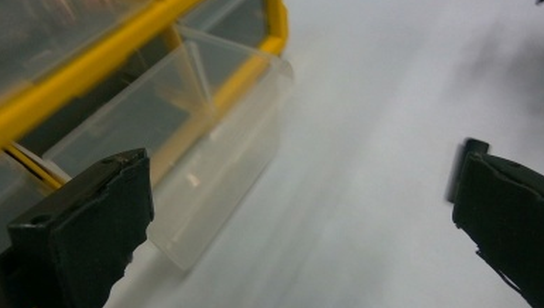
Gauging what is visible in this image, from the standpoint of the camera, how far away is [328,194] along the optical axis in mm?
238

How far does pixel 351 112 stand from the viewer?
11.28 inches

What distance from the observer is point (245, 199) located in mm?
241

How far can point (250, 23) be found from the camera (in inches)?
11.39

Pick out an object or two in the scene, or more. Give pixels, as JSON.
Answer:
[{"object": "drawer", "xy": [208, 137]}]

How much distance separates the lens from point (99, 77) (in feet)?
0.58

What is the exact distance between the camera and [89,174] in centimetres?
7.5

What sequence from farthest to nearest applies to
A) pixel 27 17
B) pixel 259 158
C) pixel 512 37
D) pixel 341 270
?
pixel 512 37 > pixel 259 158 > pixel 341 270 > pixel 27 17

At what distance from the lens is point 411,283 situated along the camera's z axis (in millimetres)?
195

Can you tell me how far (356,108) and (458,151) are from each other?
93 mm

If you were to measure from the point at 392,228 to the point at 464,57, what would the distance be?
219 mm

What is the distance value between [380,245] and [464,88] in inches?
7.31

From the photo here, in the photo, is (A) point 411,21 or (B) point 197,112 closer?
(B) point 197,112

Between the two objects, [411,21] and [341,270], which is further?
[411,21]

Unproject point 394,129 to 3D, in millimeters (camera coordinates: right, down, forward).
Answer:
(109, -22, 270)

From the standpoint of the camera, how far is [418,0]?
39.1 cm

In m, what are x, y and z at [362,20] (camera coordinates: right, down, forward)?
(0.112, -0.165, 0.375)

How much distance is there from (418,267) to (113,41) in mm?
235
